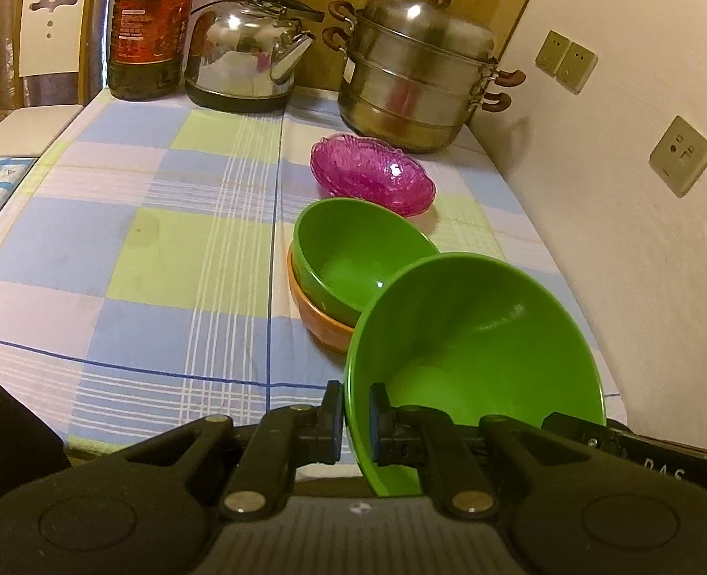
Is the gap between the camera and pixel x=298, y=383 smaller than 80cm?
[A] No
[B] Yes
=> B
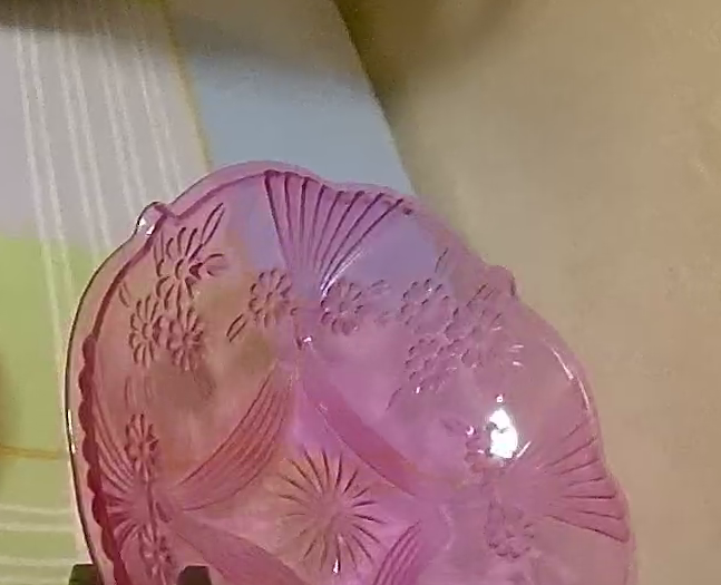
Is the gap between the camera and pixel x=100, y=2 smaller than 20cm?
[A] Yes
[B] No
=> B
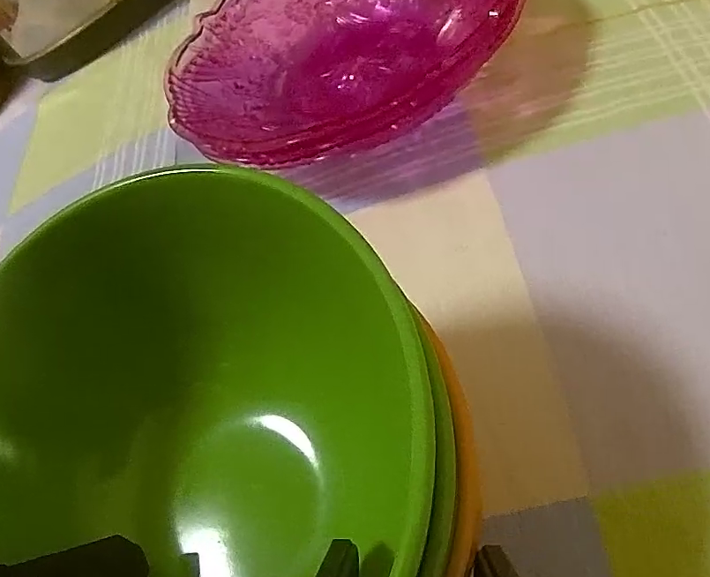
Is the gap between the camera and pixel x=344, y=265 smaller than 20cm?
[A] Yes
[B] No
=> A
